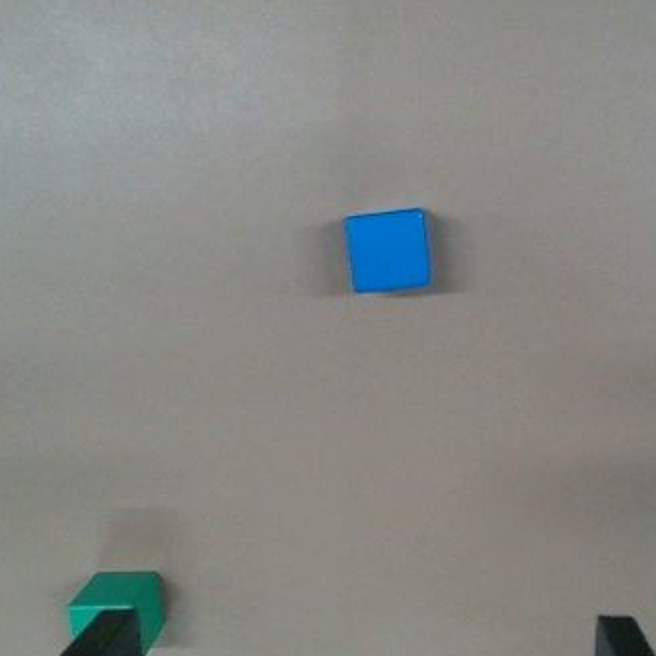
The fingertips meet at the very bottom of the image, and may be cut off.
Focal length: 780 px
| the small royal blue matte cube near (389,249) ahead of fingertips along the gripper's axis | 34.2 cm |
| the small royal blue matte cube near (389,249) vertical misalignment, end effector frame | 8.7 cm up |
